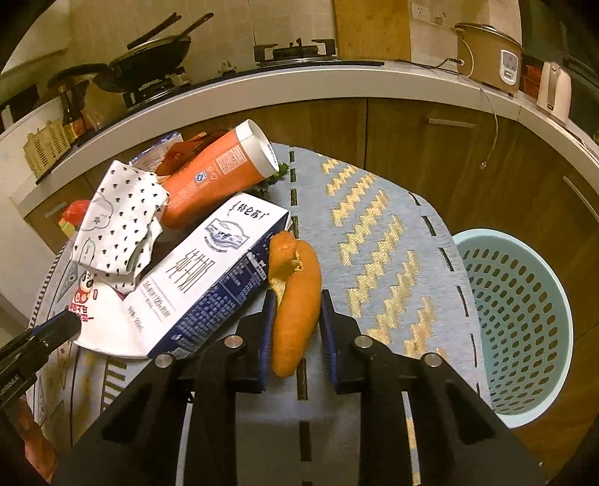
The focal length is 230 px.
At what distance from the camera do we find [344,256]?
0.17m

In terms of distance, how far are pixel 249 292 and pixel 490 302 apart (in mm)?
417

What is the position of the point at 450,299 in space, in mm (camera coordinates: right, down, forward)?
(113, 42, 141)

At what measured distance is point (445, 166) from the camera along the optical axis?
17.54 inches

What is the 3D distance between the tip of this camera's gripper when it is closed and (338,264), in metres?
0.05

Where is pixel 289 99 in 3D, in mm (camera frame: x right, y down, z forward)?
(-13, -223, 308)

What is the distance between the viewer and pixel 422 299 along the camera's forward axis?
0.469 feet

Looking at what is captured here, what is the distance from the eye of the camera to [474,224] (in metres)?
0.62

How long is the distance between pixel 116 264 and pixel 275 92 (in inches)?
12.32

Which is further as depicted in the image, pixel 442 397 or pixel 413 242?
pixel 413 242

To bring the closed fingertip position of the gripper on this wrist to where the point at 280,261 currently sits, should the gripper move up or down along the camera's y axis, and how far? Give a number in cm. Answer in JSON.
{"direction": "up", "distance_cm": 2.7}

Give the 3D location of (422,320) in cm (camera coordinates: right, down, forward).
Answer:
(8.3, 5.2, 13.2)

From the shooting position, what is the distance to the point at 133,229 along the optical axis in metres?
0.13

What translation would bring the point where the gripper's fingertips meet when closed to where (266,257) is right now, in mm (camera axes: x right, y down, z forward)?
(-22, -28, 21)

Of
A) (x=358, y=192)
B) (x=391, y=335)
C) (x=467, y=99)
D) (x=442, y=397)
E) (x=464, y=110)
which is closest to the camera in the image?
(x=442, y=397)

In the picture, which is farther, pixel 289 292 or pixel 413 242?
pixel 413 242

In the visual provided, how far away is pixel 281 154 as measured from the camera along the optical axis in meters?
0.28

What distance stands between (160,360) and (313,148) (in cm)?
40.2

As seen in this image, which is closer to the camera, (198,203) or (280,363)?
(280,363)

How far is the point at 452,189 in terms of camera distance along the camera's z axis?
498 mm

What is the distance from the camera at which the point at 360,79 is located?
0.946 feet

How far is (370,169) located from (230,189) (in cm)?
35.7

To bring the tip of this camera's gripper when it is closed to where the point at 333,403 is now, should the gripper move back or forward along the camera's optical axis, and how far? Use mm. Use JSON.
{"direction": "back", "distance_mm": 23}

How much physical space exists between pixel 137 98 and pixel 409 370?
2.589 ft

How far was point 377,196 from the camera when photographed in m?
0.21

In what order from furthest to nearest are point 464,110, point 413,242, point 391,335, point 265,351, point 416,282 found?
point 464,110
point 413,242
point 416,282
point 391,335
point 265,351

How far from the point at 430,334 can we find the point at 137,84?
743 mm
